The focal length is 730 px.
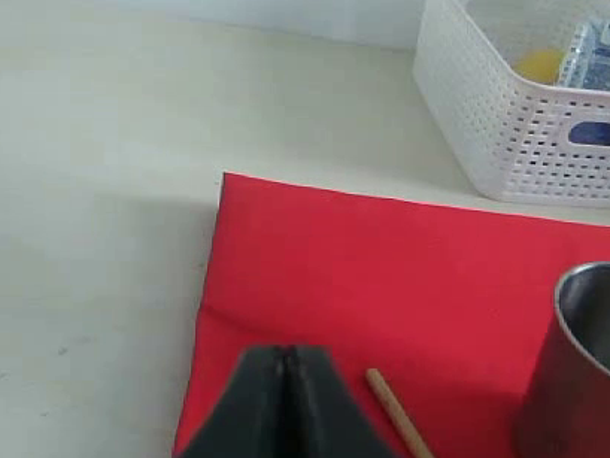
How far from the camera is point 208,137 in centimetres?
50.0

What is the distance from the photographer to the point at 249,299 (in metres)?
0.359

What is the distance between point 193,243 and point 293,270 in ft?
0.214

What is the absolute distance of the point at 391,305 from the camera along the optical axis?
0.381 meters

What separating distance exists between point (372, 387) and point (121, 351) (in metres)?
0.117

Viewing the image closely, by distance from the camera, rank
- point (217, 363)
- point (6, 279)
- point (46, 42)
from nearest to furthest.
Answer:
point (217, 363) < point (6, 279) < point (46, 42)

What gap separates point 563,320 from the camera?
0.935ft

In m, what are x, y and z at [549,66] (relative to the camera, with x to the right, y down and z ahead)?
(0.188, -0.125, 0.569)

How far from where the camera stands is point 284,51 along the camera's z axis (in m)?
0.630

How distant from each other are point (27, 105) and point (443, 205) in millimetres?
289

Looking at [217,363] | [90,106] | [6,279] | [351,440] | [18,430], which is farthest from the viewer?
[90,106]

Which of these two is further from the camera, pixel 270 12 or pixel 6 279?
pixel 270 12

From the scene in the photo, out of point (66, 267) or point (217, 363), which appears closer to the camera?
point (217, 363)

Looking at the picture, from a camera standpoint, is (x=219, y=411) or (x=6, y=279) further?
(x=6, y=279)

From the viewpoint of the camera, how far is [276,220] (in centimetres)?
39.8

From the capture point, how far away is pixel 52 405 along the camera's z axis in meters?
0.312

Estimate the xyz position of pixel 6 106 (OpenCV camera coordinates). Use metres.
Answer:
(-0.201, -0.083, 0.490)

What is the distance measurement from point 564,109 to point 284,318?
221mm

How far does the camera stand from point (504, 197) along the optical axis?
1.621 ft

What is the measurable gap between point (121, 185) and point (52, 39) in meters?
0.206

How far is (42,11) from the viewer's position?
616 millimetres

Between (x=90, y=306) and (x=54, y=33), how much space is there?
1.038 feet

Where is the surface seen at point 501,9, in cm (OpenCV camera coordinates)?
(16.6, -18.6, 62.4)
